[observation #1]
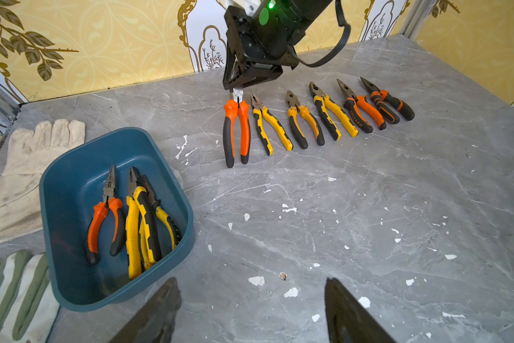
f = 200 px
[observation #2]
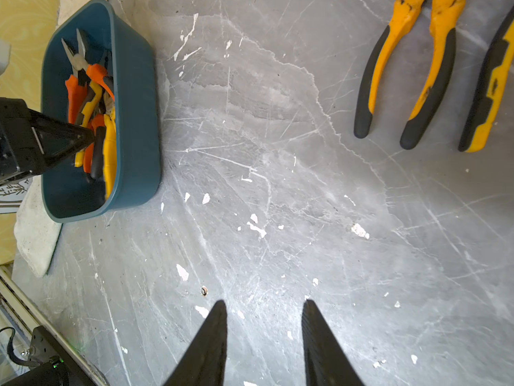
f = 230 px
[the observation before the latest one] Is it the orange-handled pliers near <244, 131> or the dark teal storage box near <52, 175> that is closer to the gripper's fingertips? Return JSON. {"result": "orange-handled pliers"}
